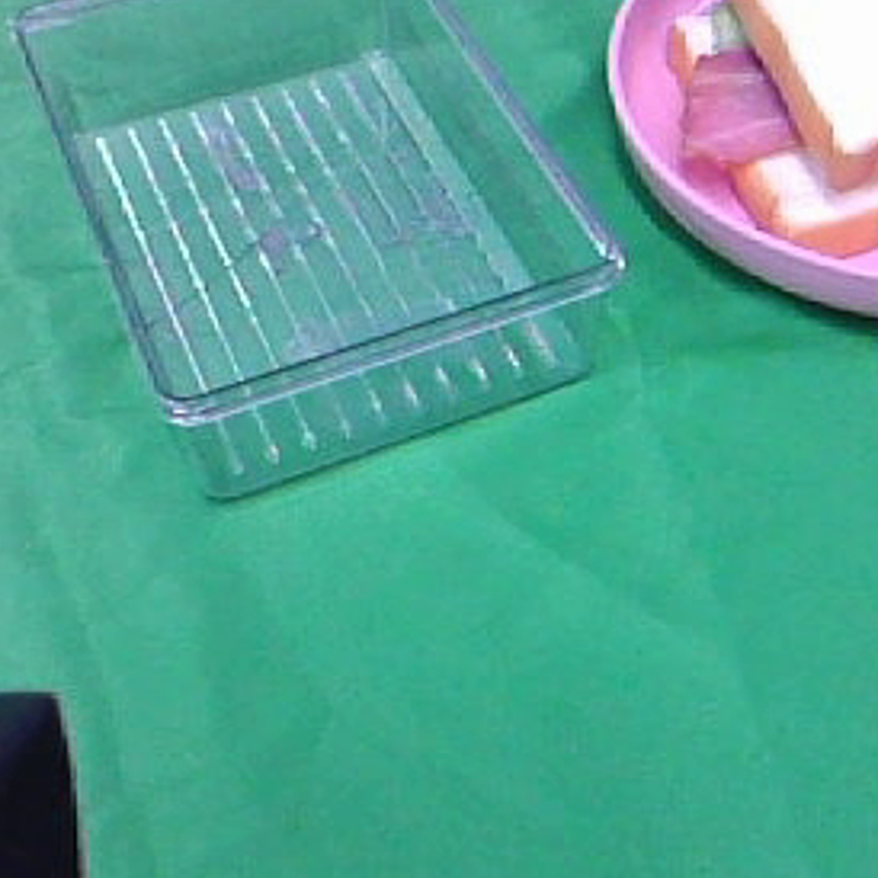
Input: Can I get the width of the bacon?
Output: Best guess: 3.2 cm.
